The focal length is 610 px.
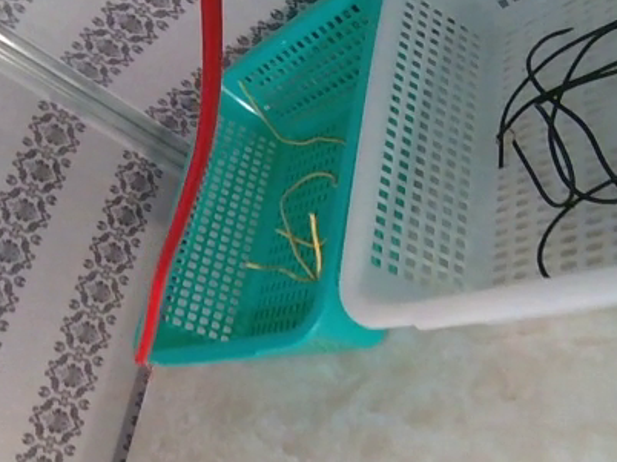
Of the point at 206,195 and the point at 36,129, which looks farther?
the point at 36,129

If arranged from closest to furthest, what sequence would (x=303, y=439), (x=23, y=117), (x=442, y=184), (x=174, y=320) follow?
(x=442, y=184), (x=303, y=439), (x=174, y=320), (x=23, y=117)

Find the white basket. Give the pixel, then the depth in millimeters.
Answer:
(430, 143), 470 millimeters

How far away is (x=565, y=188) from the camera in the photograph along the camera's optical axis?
1.401ft

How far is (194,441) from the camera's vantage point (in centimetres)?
60.9

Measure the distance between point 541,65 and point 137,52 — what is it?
493 millimetres

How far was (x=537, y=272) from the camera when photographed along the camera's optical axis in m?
0.412

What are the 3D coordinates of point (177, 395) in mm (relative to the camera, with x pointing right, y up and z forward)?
(-151, -189, 671)

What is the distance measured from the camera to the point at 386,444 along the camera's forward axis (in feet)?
1.438

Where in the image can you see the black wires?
(614, 82)

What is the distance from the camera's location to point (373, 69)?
47.2 centimetres

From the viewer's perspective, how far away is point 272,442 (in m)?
0.525

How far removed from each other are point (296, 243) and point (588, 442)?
342mm

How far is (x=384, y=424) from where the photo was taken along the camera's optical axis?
0.448 meters

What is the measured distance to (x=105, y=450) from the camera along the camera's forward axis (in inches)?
29.48

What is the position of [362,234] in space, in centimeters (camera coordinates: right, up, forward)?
(3.5, -0.3, 40.8)

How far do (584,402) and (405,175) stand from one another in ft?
0.615

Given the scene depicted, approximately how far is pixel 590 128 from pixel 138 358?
410 millimetres

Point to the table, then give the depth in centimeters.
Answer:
(369, 435), 45.3 centimeters
